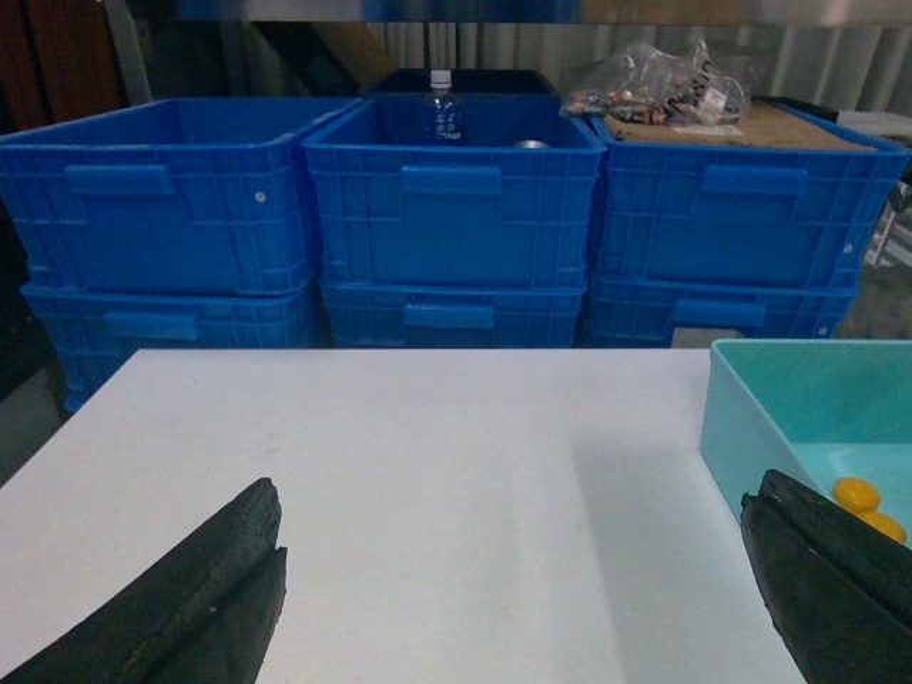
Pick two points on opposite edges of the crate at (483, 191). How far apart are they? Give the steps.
Real size ≈ 29.1 cm
Edges: (317, 191), (592, 191)
Size in pixels = 592 − 317 = 275 px
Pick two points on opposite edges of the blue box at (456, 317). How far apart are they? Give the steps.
Real size ≈ 29.4 cm
Edges: (328, 313), (575, 322)
Size in pixels = √((575 − 328)² + (322 − 313)²) = 247 px
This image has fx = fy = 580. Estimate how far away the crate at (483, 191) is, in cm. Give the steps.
Depth = focal length × real size ÷ size in pixels = 580 × 29.1 ÷ 275 = 61.4 cm
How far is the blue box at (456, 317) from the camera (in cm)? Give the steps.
Depth = focal length × real size ÷ size in pixels = 580 × 29.4 ÷ 247 = 69.0 cm
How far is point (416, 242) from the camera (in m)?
0.638
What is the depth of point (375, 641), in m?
0.342
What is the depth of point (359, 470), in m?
0.474
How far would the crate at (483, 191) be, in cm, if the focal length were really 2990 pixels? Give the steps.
Depth = focal length × real size ÷ size in pixels = 2990 × 29.1 ÷ 275 = 316.4 cm
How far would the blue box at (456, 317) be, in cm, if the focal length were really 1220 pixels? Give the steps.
Depth = focal length × real size ÷ size in pixels = 1220 × 29.4 ÷ 247 = 145.2 cm
